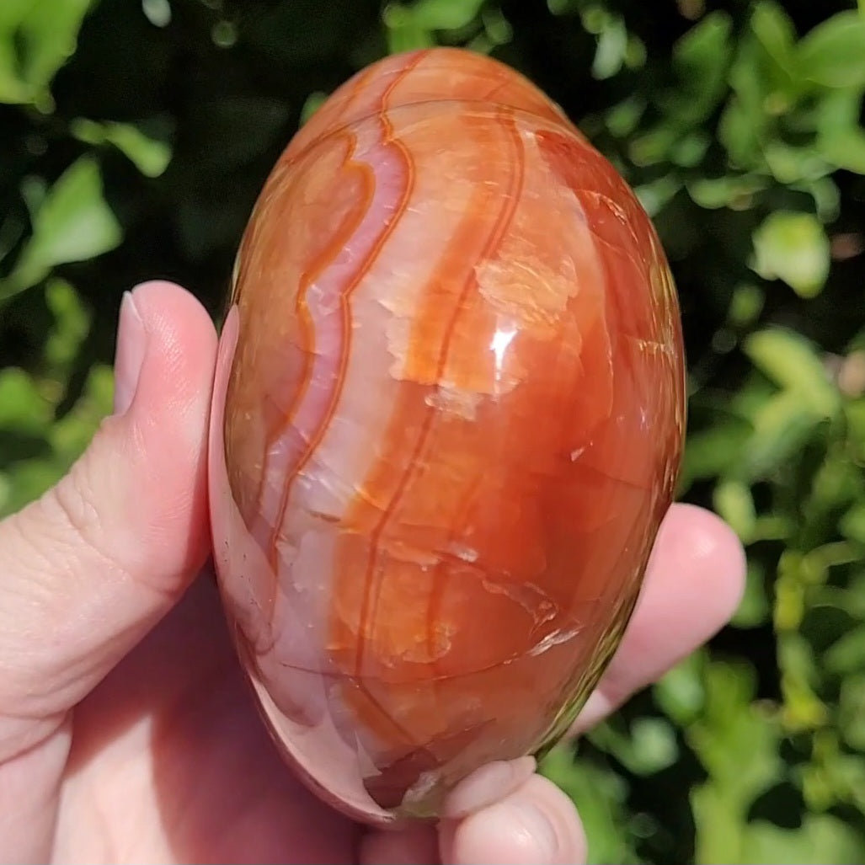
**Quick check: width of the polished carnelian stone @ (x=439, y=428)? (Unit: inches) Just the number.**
2.0

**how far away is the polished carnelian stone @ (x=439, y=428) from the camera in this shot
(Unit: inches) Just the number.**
6.5

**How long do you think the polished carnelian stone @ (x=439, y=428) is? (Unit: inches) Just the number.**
3.3

